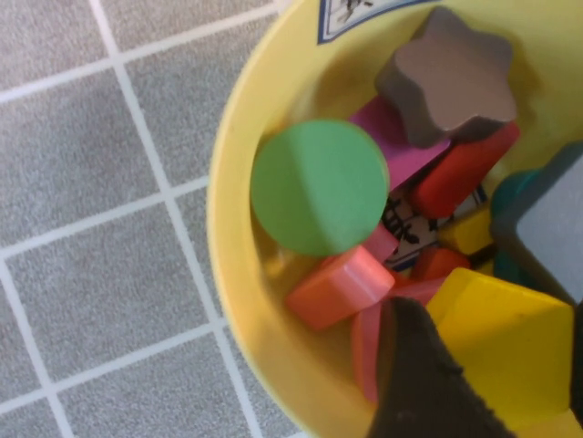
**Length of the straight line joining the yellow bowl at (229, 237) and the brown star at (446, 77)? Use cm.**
6.5

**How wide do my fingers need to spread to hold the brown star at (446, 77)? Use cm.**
3.2

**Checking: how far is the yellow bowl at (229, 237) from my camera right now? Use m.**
0.117

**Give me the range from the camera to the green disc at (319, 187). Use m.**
0.131

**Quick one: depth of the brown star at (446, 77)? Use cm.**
13.3

